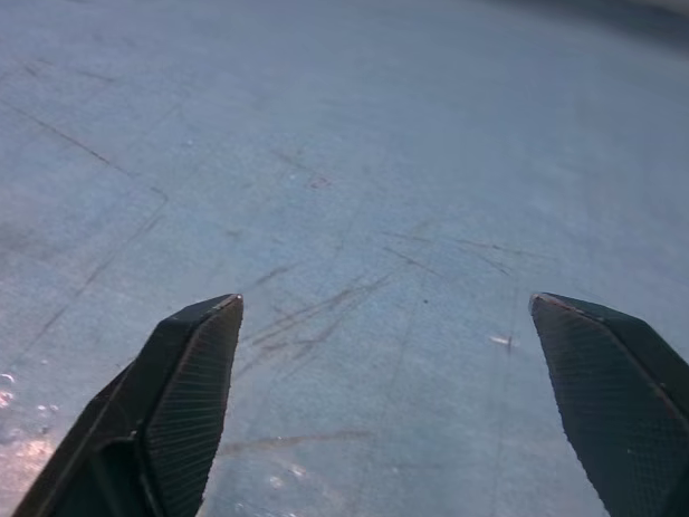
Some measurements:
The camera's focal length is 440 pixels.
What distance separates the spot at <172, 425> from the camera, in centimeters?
Approximately 6.8 cm.
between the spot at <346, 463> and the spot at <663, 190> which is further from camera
The spot at <663, 190>.
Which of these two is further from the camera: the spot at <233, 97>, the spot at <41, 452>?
The spot at <233, 97>.
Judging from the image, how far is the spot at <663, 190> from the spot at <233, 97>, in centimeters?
Approximately 26.0 cm.
